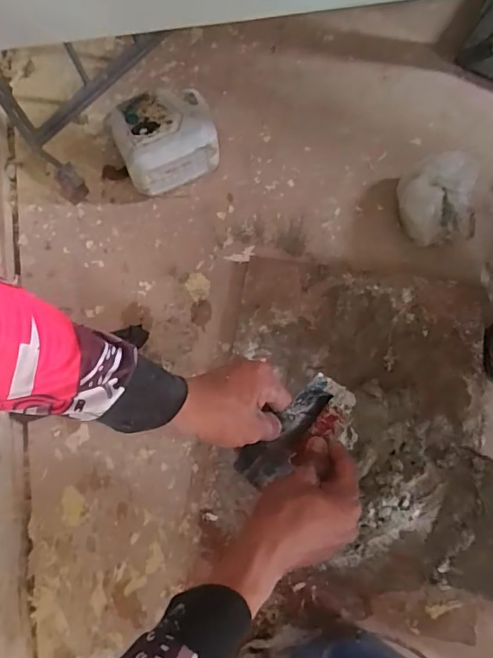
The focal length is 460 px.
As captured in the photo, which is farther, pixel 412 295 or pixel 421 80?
pixel 421 80

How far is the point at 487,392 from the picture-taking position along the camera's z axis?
2.191ft

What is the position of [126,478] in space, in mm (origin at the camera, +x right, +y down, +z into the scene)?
(-165, 205, 636)

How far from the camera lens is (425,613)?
56.4 cm

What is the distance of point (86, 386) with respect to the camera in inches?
12.55

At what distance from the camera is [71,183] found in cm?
74.4

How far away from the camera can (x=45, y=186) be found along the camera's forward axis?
31.81 inches

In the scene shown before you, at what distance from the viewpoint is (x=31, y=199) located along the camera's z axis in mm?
787

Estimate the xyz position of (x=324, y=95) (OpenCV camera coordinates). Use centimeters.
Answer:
(14.6, -43.9, 87.3)

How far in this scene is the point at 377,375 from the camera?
668 millimetres

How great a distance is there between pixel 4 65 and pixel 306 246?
0.680 metres

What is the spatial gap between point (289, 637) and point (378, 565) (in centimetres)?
13.7

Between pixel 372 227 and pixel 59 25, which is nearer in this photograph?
pixel 59 25

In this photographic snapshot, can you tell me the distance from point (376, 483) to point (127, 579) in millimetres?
344

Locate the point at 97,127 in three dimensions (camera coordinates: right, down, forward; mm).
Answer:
(-271, -367, 846)

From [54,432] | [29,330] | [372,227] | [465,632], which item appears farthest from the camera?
[372,227]

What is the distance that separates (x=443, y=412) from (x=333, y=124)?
54.5 centimetres

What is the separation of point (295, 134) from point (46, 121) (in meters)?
0.455

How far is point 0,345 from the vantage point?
28.2cm

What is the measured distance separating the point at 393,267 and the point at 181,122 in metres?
0.408

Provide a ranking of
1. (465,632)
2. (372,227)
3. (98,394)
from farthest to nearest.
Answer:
(372,227)
(465,632)
(98,394)

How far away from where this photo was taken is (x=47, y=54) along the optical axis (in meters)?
0.909

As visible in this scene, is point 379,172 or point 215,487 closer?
point 215,487
